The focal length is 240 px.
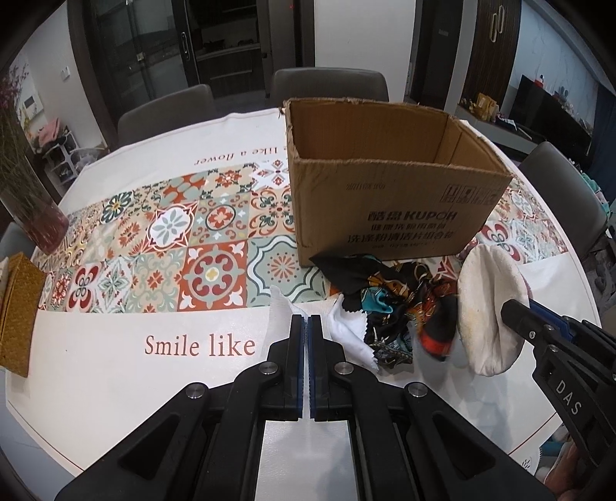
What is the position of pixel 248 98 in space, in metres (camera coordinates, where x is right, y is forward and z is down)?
(-0.767, 2.575, -2.215)

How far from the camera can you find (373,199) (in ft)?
0.643

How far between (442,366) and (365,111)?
0.324 metres

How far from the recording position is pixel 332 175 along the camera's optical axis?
0.564ft

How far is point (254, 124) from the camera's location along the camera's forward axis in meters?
0.533

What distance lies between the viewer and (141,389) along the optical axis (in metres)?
0.206

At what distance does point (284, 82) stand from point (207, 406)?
2.588 ft

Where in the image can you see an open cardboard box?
[385,200]

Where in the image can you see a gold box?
(17, 308)

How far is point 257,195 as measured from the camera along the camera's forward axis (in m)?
0.369

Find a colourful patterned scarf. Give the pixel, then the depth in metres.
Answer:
(400,301), 0.221 metres

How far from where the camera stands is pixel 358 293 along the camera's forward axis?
0.796 ft

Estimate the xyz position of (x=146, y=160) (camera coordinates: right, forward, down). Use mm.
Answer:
(-422, 485, -270)

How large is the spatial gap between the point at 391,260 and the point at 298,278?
0.122 meters

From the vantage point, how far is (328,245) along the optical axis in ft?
0.826

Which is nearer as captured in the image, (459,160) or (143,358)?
(143,358)

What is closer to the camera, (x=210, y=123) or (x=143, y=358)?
(x=143, y=358)

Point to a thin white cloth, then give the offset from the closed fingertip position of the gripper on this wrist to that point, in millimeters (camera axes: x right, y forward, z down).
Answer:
[280,308], offset (-27, 133, 17)

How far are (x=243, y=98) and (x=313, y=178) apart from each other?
3.368 meters

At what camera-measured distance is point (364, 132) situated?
280 millimetres

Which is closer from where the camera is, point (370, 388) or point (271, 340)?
point (370, 388)
